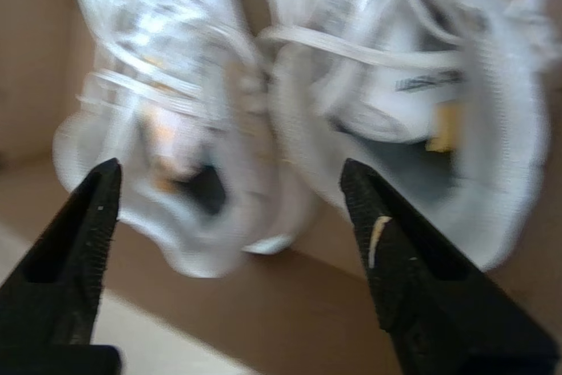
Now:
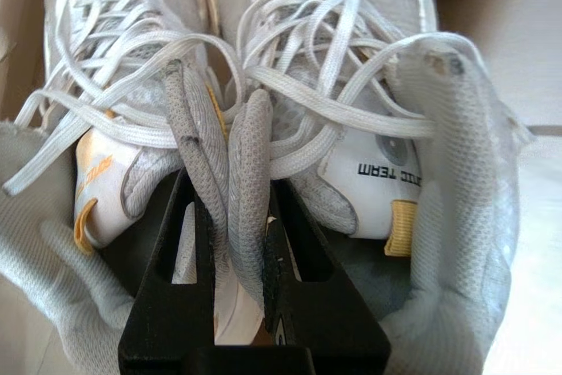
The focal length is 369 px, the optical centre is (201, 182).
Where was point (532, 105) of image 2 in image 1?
out of view
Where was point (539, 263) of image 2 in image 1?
out of view
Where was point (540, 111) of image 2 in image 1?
out of view
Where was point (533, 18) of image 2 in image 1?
out of view
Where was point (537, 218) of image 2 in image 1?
out of view
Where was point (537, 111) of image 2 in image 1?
out of view
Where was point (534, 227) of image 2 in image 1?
out of view
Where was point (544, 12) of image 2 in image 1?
out of view
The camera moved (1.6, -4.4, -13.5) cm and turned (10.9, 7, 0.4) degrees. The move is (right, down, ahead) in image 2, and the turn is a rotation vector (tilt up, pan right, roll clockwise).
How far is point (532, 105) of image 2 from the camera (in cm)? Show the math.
Same point in image 1: out of view, so can't triangulate
Estimated depth ≈ 28.3 cm
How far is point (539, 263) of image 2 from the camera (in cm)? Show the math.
Same point in image 1: out of view, so can't triangulate
Estimated depth ≈ 29.9 cm
